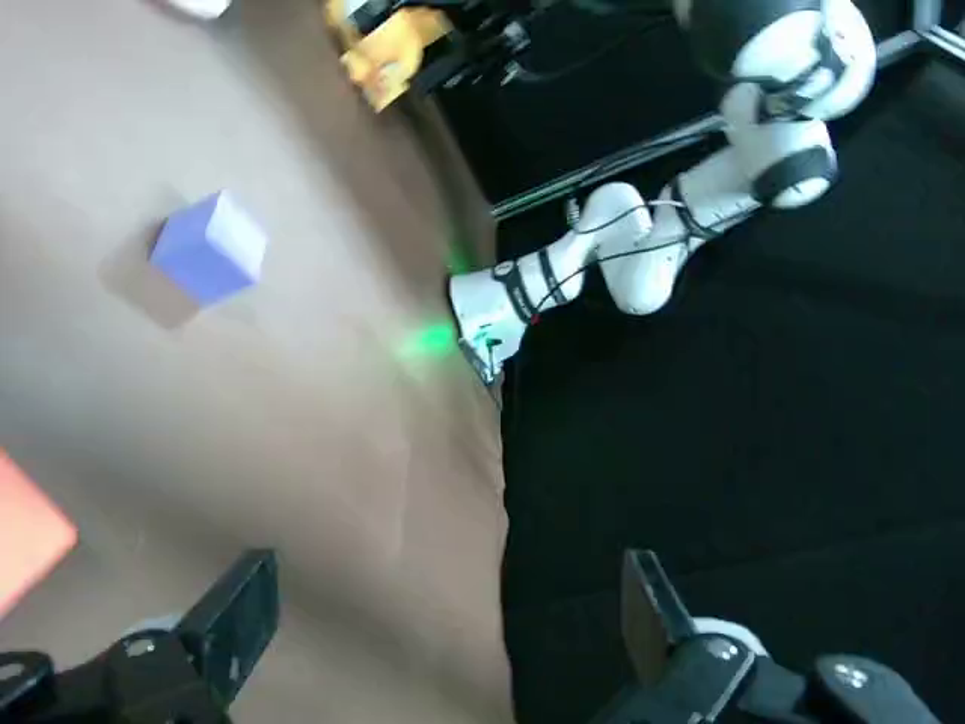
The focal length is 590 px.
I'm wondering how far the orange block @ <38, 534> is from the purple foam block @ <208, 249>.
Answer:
24.9 centimeters
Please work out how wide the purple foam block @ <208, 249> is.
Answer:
8.3 centimeters
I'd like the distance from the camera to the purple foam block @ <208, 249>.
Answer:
45.6 centimeters
